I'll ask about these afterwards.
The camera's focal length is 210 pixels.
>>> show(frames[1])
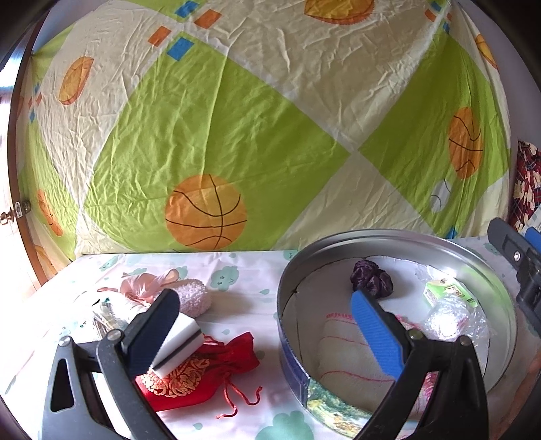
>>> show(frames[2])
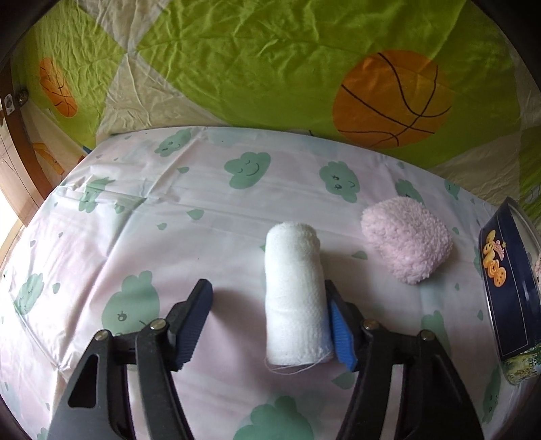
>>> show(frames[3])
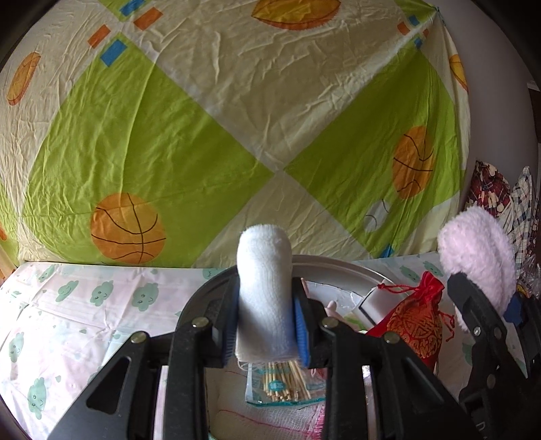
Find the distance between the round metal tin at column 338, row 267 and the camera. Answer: 289 millimeters
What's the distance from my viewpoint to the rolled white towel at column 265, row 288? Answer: 101 millimeters
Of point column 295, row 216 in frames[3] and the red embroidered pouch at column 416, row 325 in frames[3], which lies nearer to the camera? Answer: the red embroidered pouch at column 416, row 325 in frames[3]
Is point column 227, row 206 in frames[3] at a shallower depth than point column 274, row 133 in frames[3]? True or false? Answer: false
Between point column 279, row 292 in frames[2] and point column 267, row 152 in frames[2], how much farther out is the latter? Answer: 127 millimeters
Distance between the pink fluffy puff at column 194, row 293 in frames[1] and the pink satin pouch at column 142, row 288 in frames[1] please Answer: 74 millimeters
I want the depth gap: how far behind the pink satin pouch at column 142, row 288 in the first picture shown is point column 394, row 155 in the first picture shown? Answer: 67 millimeters
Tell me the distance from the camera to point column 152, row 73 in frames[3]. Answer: 187 millimeters
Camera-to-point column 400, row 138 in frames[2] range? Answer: 206 millimeters
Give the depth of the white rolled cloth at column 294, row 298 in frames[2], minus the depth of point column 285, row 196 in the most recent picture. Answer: -232 millimeters
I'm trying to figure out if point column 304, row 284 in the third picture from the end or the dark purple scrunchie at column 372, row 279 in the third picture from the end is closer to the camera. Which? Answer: the dark purple scrunchie at column 372, row 279 in the third picture from the end
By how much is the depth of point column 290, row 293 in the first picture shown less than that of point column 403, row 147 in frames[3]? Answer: 84 millimeters
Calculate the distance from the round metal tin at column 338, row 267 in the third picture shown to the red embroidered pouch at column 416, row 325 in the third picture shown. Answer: 160 millimeters
